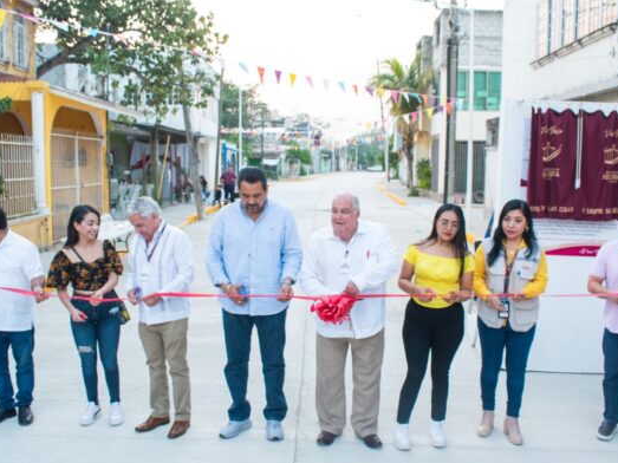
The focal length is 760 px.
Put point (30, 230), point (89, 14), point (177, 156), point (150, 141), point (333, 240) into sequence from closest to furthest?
point (333, 240) < point (30, 230) < point (89, 14) < point (150, 141) < point (177, 156)

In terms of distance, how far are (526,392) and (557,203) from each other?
1.73 meters

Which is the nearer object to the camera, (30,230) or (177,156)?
(30,230)

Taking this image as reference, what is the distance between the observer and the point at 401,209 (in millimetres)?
28448

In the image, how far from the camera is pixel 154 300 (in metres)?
5.16

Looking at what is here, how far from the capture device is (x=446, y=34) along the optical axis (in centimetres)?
3104

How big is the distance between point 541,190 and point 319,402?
307cm

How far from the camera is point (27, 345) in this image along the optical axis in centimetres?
549

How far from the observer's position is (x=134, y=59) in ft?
61.4

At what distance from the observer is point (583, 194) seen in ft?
22.4

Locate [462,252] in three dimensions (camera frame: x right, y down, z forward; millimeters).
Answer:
(1022, 138, 5026)

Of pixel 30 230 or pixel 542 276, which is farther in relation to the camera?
pixel 30 230

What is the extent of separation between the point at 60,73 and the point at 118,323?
70.0 ft

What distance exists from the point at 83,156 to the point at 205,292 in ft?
29.2

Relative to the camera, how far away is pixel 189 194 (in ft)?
108

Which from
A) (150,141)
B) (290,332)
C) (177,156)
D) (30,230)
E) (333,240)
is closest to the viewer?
(333,240)

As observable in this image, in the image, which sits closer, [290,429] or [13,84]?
[290,429]

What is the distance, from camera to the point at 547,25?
656 inches

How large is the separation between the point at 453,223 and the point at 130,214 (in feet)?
7.23

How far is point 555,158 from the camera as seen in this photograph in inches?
269

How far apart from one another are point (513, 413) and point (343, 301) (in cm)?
153

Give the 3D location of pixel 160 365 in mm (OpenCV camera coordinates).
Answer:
(-1051, 947, 5336)

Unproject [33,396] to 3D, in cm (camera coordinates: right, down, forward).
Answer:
(-224, 134, 616)
